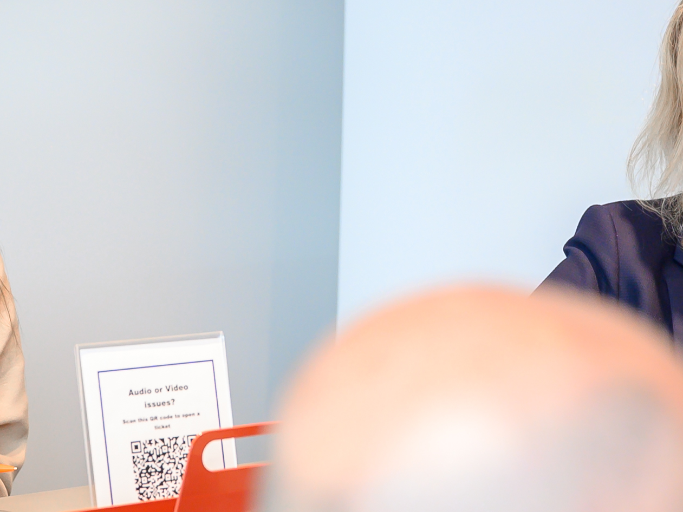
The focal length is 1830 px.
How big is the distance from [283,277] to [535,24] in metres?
1.09

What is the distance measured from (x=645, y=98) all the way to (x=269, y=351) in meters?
1.28

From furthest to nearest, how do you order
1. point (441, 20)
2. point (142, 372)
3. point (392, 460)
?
point (441, 20)
point (142, 372)
point (392, 460)

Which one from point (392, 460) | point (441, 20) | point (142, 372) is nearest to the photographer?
point (392, 460)

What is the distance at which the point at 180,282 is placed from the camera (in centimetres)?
478

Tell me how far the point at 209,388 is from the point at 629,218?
0.93 metres

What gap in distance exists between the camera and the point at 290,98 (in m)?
4.92

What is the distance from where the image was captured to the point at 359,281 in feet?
14.3

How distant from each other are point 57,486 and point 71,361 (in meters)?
0.34

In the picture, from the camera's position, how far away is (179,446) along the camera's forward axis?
2.36m

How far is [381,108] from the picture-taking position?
4339 mm

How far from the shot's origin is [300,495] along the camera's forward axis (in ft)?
2.45

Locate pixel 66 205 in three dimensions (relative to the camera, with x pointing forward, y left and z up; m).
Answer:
(4.54, 0.69, 0.13)

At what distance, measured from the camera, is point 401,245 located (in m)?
4.33

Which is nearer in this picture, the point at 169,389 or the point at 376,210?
the point at 169,389

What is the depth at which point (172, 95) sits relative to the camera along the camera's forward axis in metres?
4.72

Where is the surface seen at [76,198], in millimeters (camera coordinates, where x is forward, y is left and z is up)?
(4554, 664, 144)

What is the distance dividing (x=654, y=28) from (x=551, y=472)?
3645 mm

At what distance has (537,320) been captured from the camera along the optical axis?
0.75 m

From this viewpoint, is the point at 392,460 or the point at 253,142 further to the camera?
the point at 253,142

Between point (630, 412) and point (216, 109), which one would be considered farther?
point (216, 109)

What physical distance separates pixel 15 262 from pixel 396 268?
0.94m

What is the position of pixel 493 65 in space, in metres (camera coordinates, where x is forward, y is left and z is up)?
(4.28, -0.35, 0.44)
